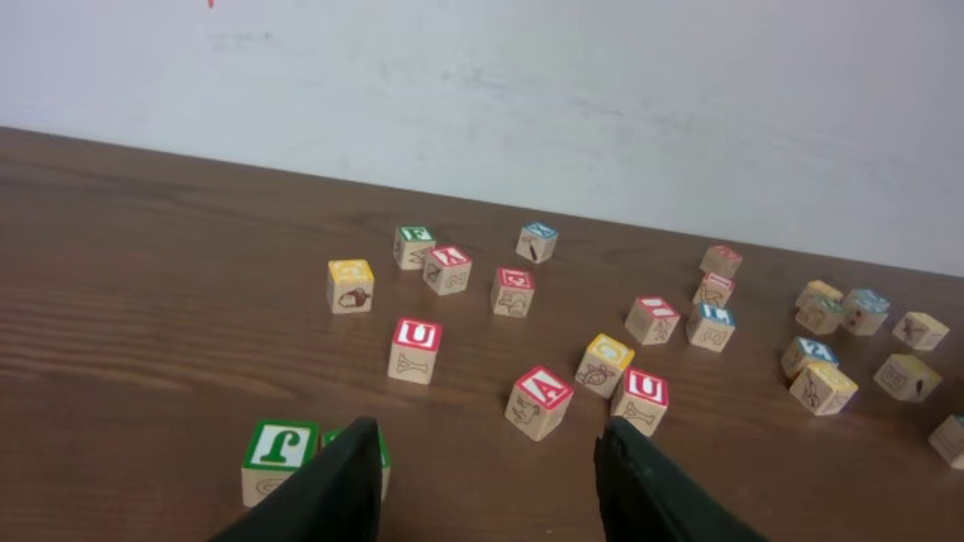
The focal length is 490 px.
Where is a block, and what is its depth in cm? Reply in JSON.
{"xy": [282, 446], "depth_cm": 24.0}
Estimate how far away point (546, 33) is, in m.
0.535
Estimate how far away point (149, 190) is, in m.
0.481
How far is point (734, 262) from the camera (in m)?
0.570
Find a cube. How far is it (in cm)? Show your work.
Position in the image: (640, 401)
Edges: (617, 389), (664, 412)
Span in pixels = √((664 - 617)² + (412 - 389)²) = 52 px
Physical span ≈ 3.5 cm
Distance = focal length · physical span / span in pixels = 490 · 3.5 / 52 = 33.0 cm
